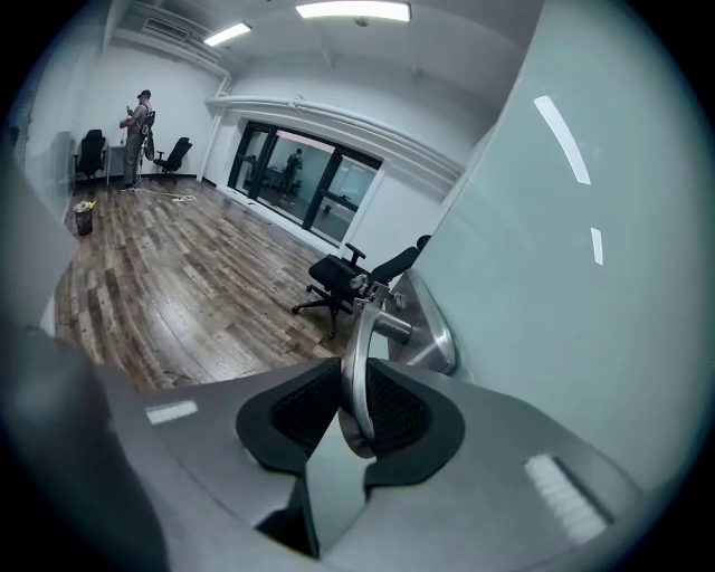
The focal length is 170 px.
Distance of pixel (257, 216) from camera < 1m? Return JSON.
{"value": false}
Please compare pixel (331, 260) and pixel (501, 287) and say which is nearer to the camera. Return JSON.
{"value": "pixel (501, 287)"}
What is the distance between the camera and pixel (365, 159), in meters? Return JSON.
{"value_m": 2.30}
Which lies at a shorter distance from the camera: pixel (403, 219) or pixel (477, 178)? Return JSON.
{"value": "pixel (477, 178)"}
Say the depth of pixel (447, 228). Report lengths in meters. Return JSON.
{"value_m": 0.17}
